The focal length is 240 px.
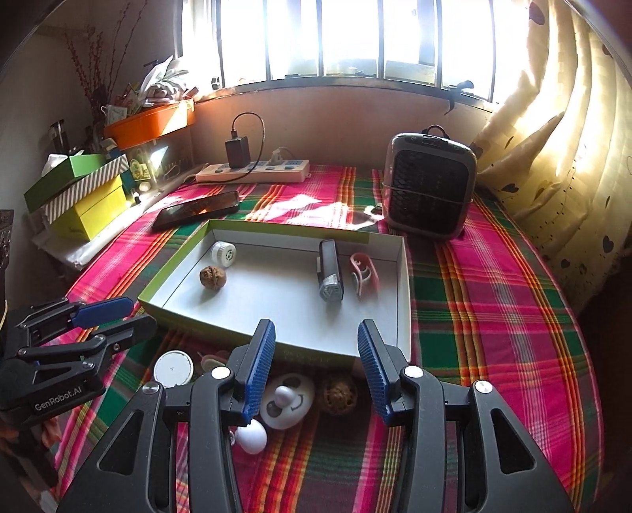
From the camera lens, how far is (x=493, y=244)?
0.984 ft

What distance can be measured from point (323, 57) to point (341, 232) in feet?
1.58

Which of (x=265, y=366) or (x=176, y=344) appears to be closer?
(x=265, y=366)

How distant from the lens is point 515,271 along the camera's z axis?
0.25 meters

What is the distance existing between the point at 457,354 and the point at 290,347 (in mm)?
146

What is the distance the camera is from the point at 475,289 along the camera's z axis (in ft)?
0.77

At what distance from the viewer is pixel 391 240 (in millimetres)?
253

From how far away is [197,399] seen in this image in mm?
62

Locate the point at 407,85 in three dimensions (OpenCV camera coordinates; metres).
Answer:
(0.211, -0.403, 0.406)

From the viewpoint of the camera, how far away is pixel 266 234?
28.7 centimetres

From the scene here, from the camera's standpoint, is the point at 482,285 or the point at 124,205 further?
the point at 124,205

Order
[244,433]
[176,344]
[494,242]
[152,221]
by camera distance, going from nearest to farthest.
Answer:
[244,433]
[176,344]
[494,242]
[152,221]

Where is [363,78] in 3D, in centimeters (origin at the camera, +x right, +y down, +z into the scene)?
(11.3, -42.5, 42.6)

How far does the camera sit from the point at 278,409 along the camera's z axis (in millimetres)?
139

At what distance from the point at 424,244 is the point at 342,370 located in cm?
20.8

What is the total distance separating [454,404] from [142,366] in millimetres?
242

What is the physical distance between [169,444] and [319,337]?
159mm

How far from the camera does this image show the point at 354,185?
0.45 meters

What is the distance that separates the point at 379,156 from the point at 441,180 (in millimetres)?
324

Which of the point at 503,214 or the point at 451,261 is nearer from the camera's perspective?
the point at 451,261

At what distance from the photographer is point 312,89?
46.9cm

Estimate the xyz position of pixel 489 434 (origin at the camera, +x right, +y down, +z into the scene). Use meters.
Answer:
(0.050, 0.048, 0.042)

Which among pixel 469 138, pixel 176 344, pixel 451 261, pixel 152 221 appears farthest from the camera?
pixel 469 138
